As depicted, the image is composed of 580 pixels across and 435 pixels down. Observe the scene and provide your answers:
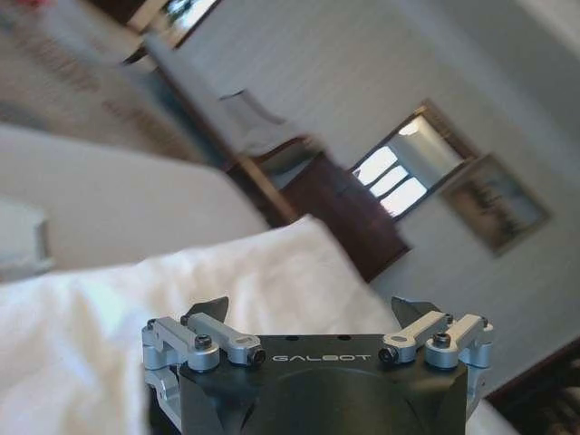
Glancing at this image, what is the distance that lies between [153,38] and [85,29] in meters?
0.56

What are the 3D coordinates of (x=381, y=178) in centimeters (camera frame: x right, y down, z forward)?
(87.5, -43.8, 351.1)

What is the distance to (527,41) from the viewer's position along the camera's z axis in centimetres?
256.3

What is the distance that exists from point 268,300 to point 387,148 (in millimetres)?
3078

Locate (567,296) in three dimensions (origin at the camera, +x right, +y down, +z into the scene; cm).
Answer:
(247.7, 66.7, 318.6)

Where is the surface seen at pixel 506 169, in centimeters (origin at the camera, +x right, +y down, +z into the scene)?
(196.8, -49.3, 326.3)

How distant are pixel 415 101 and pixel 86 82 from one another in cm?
278.2

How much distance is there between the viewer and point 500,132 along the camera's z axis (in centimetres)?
326.5

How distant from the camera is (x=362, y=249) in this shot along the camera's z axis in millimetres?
3144

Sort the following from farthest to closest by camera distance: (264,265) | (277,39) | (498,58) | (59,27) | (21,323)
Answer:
(277,39)
(498,58)
(59,27)
(264,265)
(21,323)

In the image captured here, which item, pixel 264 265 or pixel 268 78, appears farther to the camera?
pixel 268 78

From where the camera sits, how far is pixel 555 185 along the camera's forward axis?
317.9 cm

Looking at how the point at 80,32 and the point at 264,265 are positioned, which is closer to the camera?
the point at 264,265

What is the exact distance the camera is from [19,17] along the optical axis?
7.350 ft

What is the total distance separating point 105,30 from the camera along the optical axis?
11.796 ft

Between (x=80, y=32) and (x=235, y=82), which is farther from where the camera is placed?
(x=235, y=82)

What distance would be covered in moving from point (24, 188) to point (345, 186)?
268.2cm

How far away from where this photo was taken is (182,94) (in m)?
3.14

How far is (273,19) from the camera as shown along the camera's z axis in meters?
3.72

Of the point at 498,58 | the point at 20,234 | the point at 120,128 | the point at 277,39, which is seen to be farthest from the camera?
the point at 277,39

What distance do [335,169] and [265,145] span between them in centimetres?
65.4

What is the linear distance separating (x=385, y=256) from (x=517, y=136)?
1655mm

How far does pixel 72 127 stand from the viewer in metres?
1.83
